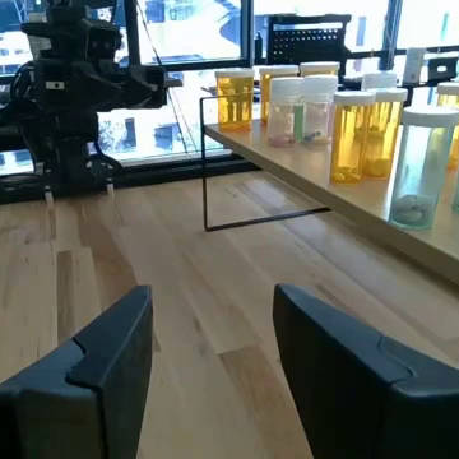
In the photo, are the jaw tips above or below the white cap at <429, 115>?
below
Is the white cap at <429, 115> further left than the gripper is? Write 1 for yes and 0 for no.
0
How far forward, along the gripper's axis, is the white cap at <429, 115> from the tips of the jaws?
4.2 inches
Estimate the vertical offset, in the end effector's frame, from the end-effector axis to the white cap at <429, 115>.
1.5 inches up
